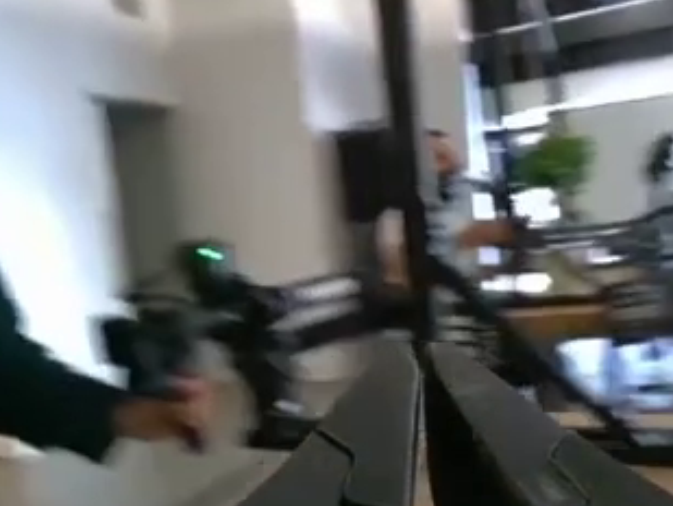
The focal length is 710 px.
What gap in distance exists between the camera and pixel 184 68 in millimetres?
4703

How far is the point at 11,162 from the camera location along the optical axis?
3.84m

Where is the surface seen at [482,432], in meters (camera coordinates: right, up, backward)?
(0.016, -0.019, -0.075)

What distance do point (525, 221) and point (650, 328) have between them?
4.651 feet

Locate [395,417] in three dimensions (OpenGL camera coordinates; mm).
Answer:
(7, -18, -78)

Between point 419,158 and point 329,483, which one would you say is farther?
point 419,158

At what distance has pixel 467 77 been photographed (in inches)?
169.21

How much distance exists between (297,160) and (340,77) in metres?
0.65

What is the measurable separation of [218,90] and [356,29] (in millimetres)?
1004

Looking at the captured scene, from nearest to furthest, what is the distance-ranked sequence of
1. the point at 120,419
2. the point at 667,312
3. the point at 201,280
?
the point at 667,312 < the point at 120,419 < the point at 201,280

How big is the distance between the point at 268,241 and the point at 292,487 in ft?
14.83

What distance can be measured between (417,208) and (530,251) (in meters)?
1.26

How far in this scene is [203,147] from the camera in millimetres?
4701

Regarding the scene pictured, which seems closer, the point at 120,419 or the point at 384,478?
the point at 384,478

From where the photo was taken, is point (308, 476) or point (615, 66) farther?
point (615, 66)

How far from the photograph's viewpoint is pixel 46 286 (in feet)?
13.17

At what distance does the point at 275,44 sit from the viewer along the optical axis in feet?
14.47

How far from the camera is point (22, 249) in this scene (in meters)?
3.89

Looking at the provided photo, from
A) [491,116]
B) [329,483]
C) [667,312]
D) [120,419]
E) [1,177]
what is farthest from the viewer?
[491,116]

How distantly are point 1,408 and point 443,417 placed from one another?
75.4 centimetres

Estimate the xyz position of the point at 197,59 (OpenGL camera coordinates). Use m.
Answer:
(-0.902, 1.252, -4.657)

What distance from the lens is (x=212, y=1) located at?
4.57 metres

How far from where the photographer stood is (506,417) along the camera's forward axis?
7.9cm
